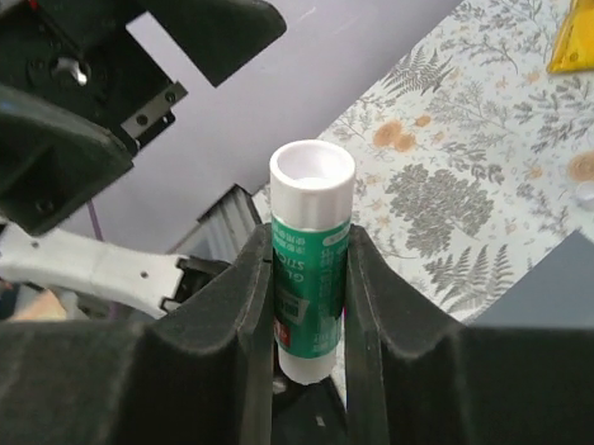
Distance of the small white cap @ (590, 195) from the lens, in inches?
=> 17.7 in
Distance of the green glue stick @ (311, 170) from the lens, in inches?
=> 4.5 in
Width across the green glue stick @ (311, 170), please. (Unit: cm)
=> 1.7 cm
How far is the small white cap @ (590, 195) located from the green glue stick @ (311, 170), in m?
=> 0.418 m
